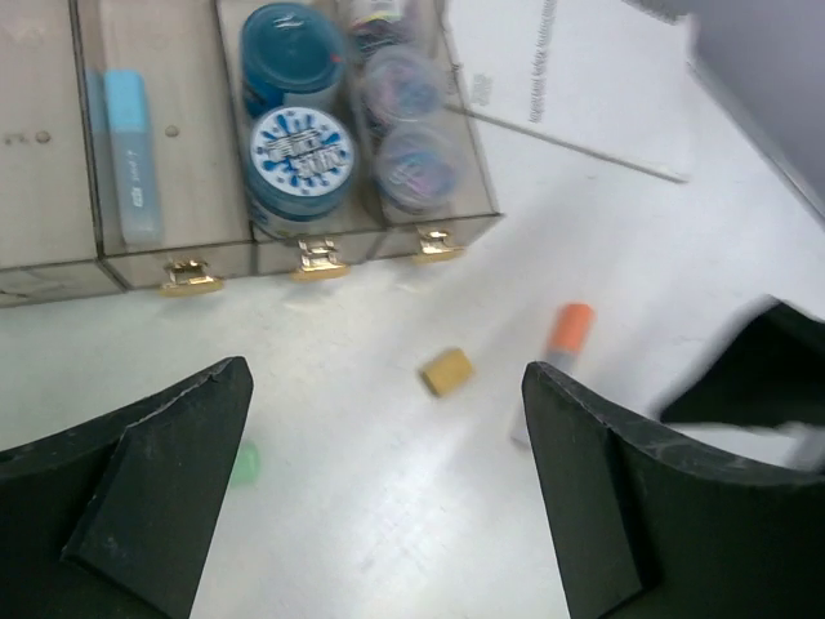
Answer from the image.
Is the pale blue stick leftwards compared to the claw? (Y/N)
Y.
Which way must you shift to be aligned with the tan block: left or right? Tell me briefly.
Right!
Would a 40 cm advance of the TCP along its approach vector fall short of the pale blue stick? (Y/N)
N.
